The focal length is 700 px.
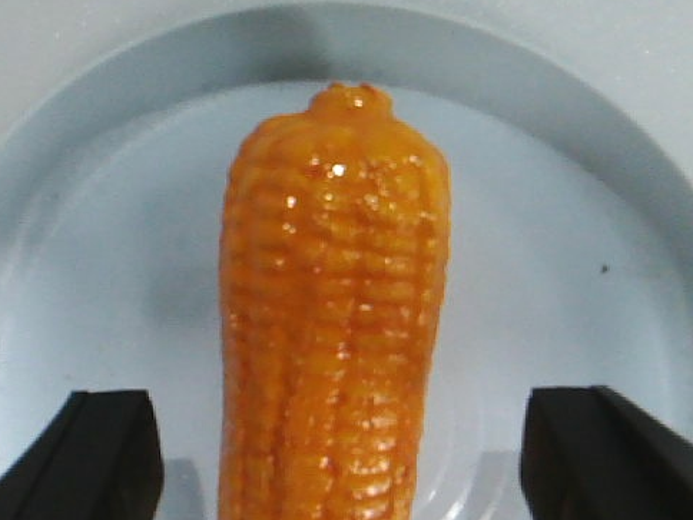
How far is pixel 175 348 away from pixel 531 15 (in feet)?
0.36

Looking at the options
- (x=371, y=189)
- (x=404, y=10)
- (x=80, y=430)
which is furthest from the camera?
(x=404, y=10)

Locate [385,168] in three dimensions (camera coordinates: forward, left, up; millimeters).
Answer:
(118, -7, 15)

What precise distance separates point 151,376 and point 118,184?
0.04m

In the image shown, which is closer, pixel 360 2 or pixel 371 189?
pixel 371 189

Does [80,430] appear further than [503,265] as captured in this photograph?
No

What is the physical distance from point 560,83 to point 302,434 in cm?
9.1

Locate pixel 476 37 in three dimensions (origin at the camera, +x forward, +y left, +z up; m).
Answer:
(0.151, -0.027, 0.047)

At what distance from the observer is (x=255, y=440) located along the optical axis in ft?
0.41

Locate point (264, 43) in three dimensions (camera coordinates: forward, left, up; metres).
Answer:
(0.158, 0.019, 0.049)

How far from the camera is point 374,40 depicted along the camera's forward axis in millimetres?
158

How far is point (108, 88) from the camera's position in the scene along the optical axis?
6.26 inches

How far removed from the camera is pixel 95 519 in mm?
81

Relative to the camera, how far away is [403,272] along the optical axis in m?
0.12

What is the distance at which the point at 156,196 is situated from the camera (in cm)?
16.1

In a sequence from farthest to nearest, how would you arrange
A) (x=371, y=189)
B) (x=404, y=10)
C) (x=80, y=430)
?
1. (x=404, y=10)
2. (x=371, y=189)
3. (x=80, y=430)

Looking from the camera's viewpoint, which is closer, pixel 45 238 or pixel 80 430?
pixel 80 430

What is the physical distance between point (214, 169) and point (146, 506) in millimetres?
81

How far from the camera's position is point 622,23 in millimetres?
157

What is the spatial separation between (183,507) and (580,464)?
0.350 ft

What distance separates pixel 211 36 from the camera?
0.16 meters

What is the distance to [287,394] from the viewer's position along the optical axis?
0.398ft

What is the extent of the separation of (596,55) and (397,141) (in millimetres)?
64
